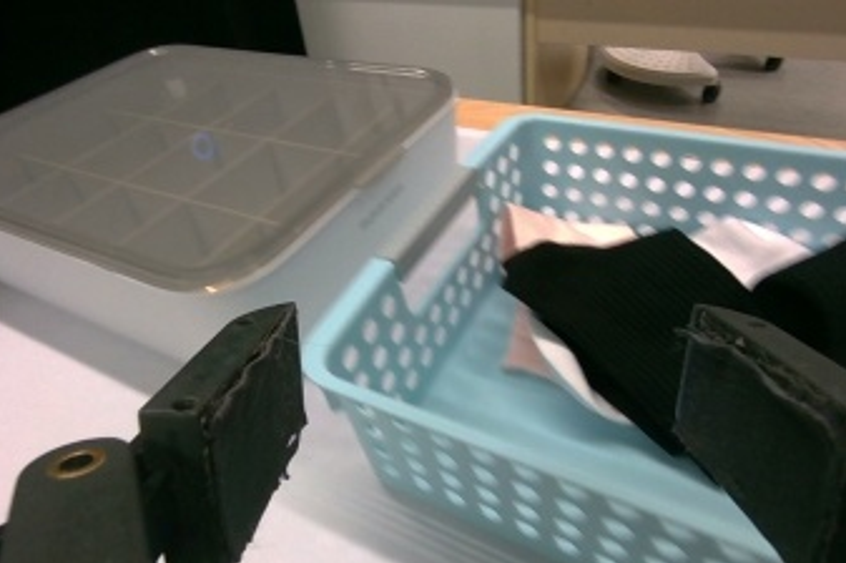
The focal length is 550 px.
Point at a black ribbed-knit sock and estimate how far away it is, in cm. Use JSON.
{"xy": [611, 295], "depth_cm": 24.5}
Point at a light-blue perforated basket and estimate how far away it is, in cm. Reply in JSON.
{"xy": [478, 438], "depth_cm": 16.3}
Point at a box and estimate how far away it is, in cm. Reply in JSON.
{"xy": [184, 194], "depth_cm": 34.1}
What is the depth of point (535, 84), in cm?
151.1
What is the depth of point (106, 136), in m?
0.411
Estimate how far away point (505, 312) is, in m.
0.311
